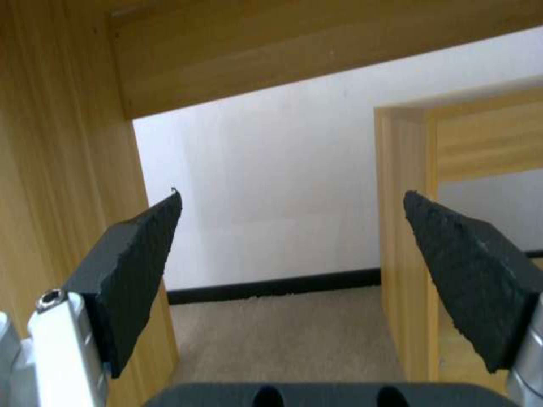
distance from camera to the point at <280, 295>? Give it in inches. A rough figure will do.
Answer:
around 39 inches
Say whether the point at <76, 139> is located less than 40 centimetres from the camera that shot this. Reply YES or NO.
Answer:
NO
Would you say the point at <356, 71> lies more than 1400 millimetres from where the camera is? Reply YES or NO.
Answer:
NO
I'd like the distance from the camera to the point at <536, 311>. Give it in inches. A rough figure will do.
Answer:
around 3 inches
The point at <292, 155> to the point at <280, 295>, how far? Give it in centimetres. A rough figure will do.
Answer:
around 38 centimetres
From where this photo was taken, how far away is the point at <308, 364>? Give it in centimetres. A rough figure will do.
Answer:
around 71 centimetres
